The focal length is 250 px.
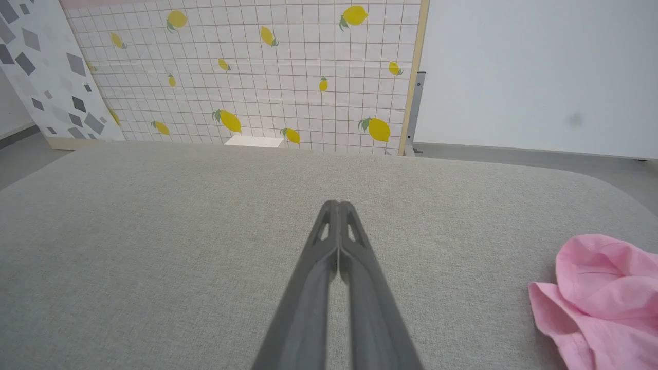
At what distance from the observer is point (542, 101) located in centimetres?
86.2

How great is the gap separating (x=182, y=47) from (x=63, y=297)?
0.834 metres

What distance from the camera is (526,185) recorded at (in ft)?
1.170

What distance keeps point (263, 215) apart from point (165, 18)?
83.6 cm

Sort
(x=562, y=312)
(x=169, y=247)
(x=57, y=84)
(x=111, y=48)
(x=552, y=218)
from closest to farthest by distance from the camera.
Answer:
(x=562, y=312), (x=169, y=247), (x=552, y=218), (x=111, y=48), (x=57, y=84)

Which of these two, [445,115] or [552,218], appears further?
[445,115]

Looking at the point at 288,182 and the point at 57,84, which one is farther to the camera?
the point at 57,84

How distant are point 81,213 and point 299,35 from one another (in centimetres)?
66.9

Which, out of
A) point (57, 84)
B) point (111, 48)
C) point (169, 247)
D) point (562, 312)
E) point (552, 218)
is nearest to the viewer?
point (562, 312)

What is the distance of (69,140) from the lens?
45.15 inches

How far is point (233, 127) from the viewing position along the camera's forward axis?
3.117 feet

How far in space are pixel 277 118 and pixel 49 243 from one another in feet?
2.307

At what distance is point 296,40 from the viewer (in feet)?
2.423

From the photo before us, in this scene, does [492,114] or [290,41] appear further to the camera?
[492,114]

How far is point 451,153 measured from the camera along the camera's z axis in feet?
3.220

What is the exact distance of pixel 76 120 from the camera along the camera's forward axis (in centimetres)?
106.9

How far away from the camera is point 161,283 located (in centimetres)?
23.6

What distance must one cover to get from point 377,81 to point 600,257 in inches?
26.39

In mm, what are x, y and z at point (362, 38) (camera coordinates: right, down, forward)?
(100, -407, 702)

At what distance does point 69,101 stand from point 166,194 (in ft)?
3.760

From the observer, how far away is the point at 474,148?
998mm

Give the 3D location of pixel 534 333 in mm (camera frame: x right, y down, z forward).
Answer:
(168, 122, 198)

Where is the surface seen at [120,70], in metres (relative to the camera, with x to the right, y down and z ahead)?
(-0.751, -0.415, 0.897)
